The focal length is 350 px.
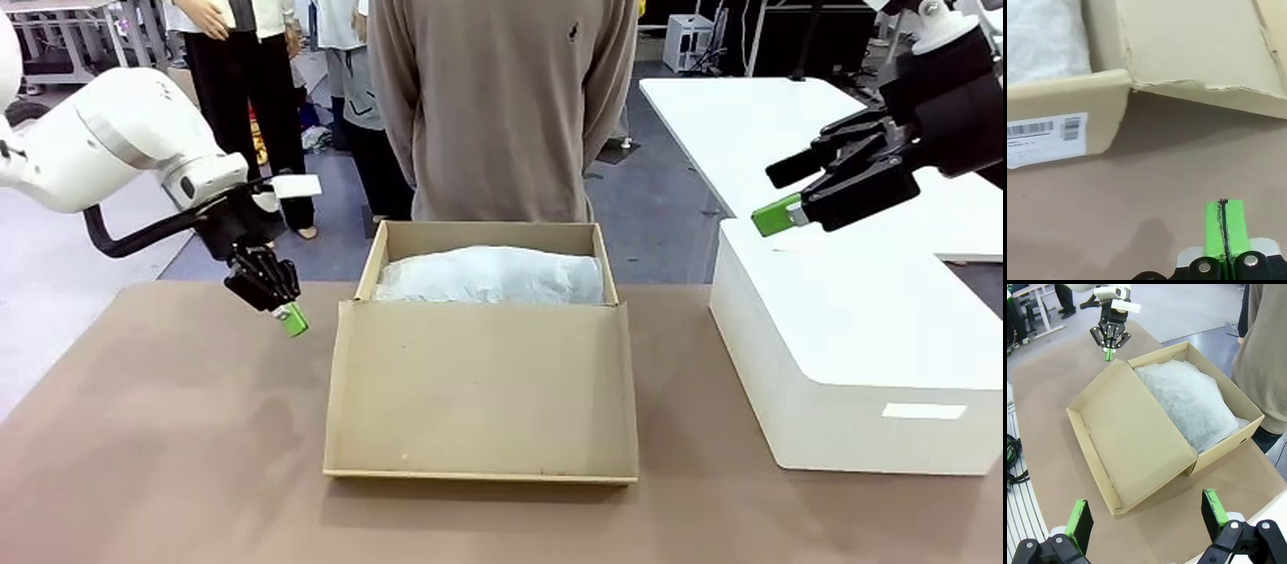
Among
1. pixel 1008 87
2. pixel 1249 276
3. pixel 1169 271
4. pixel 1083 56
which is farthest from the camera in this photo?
pixel 1169 271

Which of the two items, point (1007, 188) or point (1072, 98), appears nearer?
point (1072, 98)

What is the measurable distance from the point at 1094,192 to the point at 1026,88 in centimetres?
12.4

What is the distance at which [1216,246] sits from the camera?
0.373 feet

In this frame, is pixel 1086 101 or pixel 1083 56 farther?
pixel 1083 56

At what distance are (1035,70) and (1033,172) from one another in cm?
9.0

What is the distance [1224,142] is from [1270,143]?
0.045 meters

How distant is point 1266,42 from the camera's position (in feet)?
1.010

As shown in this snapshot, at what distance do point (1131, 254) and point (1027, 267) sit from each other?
0.071m

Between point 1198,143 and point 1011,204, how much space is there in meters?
0.146

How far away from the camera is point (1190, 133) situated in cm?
27.0

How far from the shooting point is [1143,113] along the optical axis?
0.873ft

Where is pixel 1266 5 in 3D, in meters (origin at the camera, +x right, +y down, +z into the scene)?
(0.116, -0.136, 0.317)

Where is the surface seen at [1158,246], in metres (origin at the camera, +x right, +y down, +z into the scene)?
(0.007, 0.075, 0.239)

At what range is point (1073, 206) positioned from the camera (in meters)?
0.234

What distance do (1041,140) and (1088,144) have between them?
3.5 cm

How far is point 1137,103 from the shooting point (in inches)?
10.55

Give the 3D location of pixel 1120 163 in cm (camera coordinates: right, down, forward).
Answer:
(-1.9, 1.7, 25.1)

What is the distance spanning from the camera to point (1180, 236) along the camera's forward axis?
24.5 centimetres

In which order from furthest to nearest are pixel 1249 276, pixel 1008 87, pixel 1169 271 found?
pixel 1169 271 → pixel 1008 87 → pixel 1249 276

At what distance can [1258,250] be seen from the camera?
0.349 ft

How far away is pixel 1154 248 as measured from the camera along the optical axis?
0.780 feet
